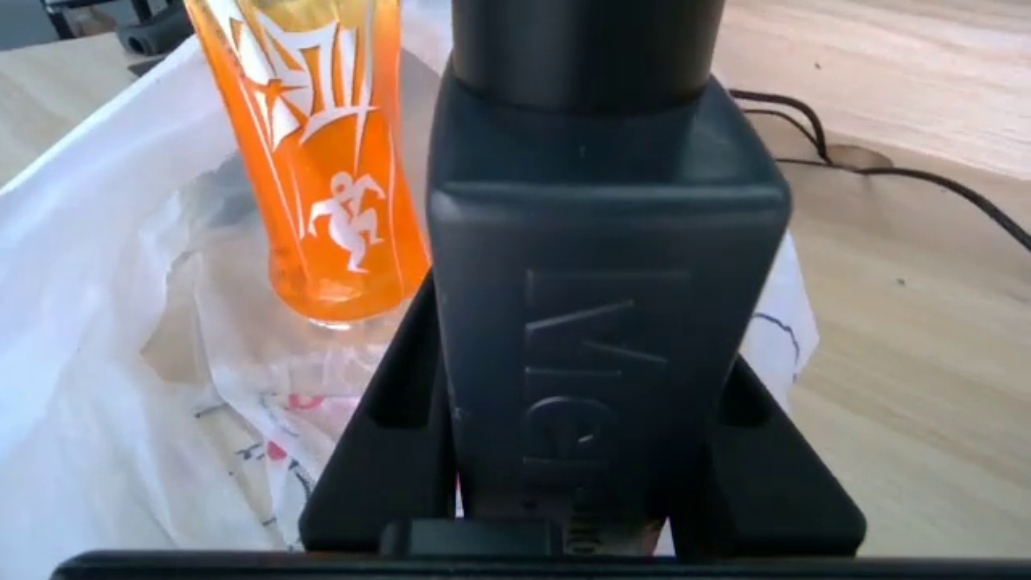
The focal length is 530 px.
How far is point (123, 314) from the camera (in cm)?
20.9
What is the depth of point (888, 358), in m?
0.23
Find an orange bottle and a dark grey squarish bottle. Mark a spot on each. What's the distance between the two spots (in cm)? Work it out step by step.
Orange bottle: pixel (302, 53), depth ≈ 15.1 cm
Dark grey squarish bottle: pixel (609, 200), depth ≈ 4.8 cm
Offset in the image plane ≈ 9.2 cm
Depth offset = 15.1 − 4.8 = 10.3 cm
Total distance = √(offset in the image plane² + depth offset²) = √(9.2² + 10.3²) = 13.8 cm
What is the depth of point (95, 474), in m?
0.17
